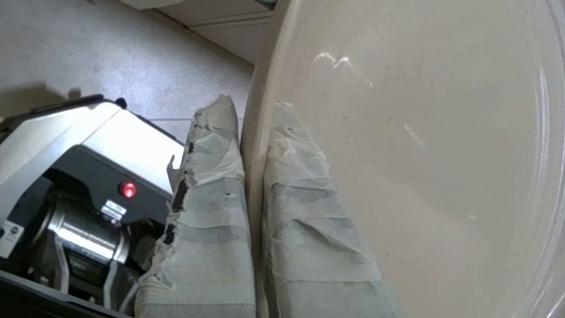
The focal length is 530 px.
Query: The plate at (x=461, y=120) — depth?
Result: The distance from the camera to the plate at (x=461, y=120) is 19.9 centimeters.
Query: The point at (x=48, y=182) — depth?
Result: The distance from the camera to the point at (x=48, y=182) is 85.5 centimeters.
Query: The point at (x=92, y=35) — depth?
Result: The distance from the camera to the point at (x=92, y=35) is 106.4 centimeters.
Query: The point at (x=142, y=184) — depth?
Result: The distance from the camera to the point at (x=142, y=184) is 92.9 centimeters.
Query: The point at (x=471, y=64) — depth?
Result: The distance from the camera to the point at (x=471, y=64) is 19.7 centimeters.
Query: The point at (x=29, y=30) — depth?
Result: The distance from the camera to the point at (x=29, y=30) is 99.5 centimeters.
